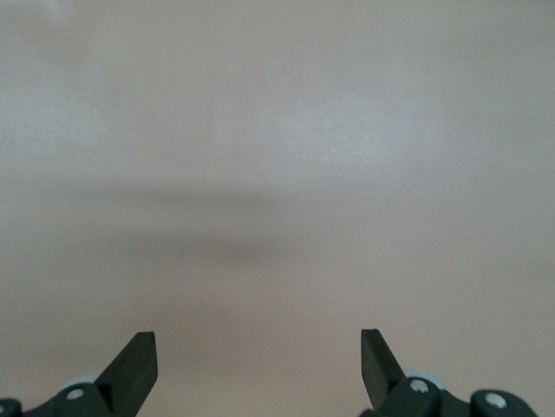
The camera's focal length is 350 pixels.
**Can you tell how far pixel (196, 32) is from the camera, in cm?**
58.6 cm

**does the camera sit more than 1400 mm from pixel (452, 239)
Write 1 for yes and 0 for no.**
0

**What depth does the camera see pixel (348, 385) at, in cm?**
65.4 cm

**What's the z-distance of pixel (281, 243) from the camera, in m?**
0.625 m

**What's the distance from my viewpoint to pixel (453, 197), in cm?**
60.0 cm

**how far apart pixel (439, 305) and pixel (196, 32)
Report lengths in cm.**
64.2 cm

